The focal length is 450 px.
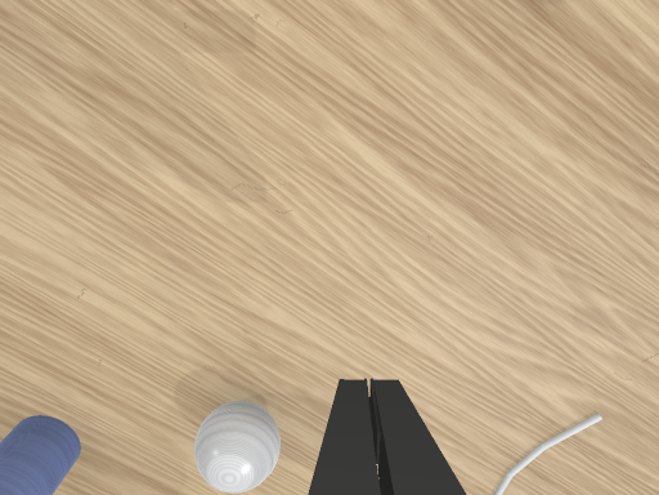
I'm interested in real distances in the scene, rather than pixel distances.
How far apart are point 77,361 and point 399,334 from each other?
0.520 ft

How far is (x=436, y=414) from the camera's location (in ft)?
0.760

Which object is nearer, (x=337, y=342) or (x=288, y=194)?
(x=288, y=194)

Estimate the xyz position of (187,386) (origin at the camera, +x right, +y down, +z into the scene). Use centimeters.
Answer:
(-7.1, 6.9, 22.7)

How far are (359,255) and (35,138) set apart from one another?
0.146 meters

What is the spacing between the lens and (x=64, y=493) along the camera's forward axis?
0.250 m

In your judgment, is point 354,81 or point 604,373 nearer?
point 354,81

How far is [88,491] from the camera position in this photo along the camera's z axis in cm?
25.0

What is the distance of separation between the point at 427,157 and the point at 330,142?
0.136 feet

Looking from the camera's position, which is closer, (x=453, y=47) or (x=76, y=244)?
(x=453, y=47)

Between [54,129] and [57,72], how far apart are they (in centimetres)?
2.3

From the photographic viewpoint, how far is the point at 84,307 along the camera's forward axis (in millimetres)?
213

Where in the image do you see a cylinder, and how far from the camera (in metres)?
[37, 456], 0.213 metres

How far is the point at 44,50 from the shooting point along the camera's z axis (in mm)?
178

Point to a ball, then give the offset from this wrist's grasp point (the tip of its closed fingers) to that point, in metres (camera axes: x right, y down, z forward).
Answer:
[237,446], offset (-0.051, 0.045, 0.067)

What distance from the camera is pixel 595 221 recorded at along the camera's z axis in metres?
0.198

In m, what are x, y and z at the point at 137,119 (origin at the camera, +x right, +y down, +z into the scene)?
(-0.079, -0.053, 0.186)

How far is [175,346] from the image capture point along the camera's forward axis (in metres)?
0.220

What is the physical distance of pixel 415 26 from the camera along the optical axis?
174 millimetres
